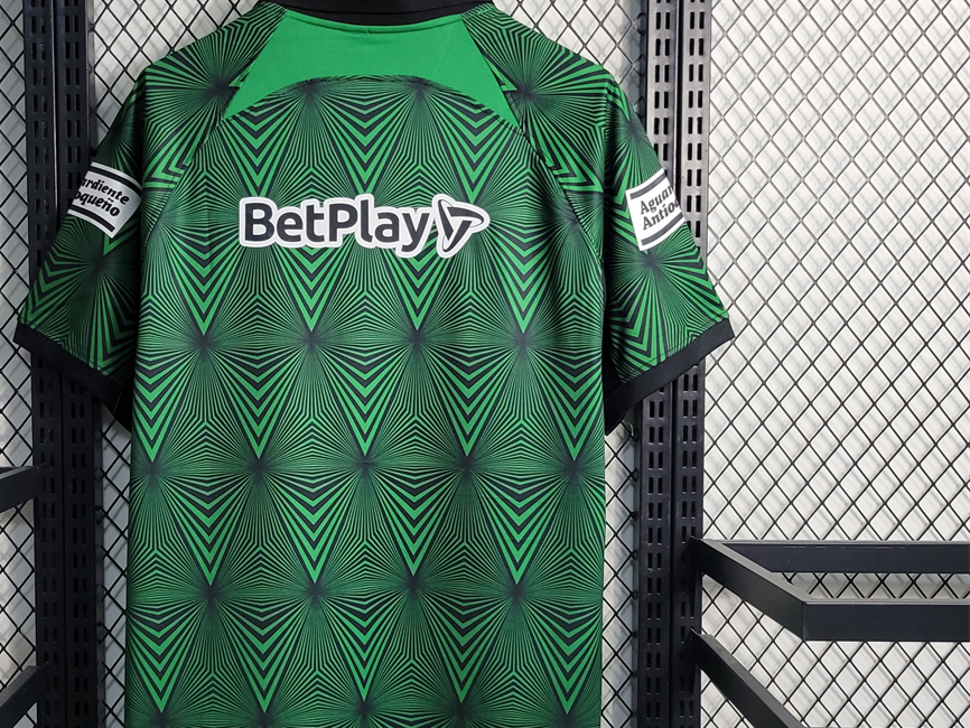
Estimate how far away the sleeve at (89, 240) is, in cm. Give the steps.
Endpoints: (142, 76), (117, 417)
True size: about 31.8 cm
Size in pixels = sqrt((142 - 117)^2 + (417 - 76)^2) = 342 px
Focal length: about 1210 px
Distance from the camera = focal length * true size / size in pixels = 1210 * 31.8 / 342 = 112.5 cm
